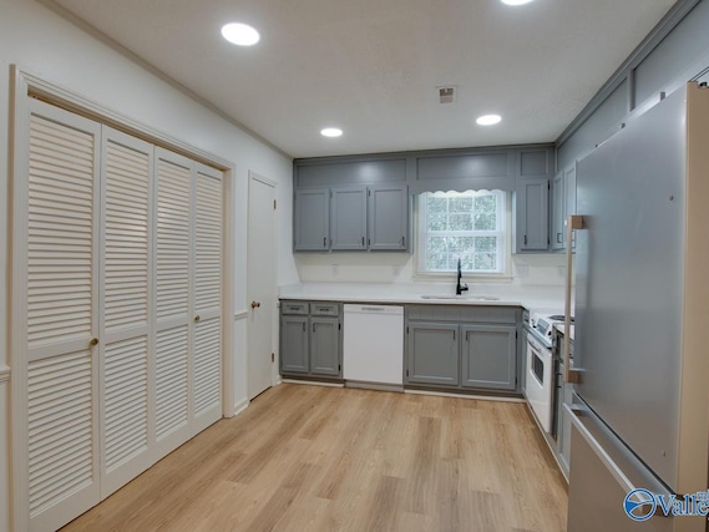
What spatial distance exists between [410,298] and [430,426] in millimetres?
1301

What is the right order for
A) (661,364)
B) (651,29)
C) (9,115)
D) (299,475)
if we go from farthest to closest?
(299,475) > (651,29) > (9,115) > (661,364)

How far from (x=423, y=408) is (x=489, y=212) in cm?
219

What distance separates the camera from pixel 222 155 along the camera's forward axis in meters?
3.03

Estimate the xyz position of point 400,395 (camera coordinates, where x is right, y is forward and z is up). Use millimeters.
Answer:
(445, 3757, -1259)

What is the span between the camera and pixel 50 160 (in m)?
1.73

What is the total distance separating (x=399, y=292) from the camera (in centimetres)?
436

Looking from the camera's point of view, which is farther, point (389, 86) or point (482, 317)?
point (482, 317)

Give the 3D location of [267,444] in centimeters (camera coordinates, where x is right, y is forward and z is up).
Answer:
(-62, 271, -126)

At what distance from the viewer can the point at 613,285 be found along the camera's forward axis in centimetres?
110

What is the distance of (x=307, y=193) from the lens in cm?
442

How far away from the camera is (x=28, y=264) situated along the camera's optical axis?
5.32 ft

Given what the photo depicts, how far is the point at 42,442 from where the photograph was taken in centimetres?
170

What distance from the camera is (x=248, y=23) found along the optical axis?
1873 mm

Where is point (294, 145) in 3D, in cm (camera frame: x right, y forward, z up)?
(-61, 391, 123)

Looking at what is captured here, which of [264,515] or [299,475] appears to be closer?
[264,515]

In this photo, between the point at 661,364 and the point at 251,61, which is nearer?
the point at 661,364

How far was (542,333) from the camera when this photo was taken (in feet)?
8.77

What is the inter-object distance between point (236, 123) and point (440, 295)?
265cm

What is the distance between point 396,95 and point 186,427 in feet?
9.05

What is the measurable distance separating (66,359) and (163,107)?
61.6 inches

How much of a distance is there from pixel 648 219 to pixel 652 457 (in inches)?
21.4

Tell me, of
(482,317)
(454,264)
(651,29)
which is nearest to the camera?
(651,29)
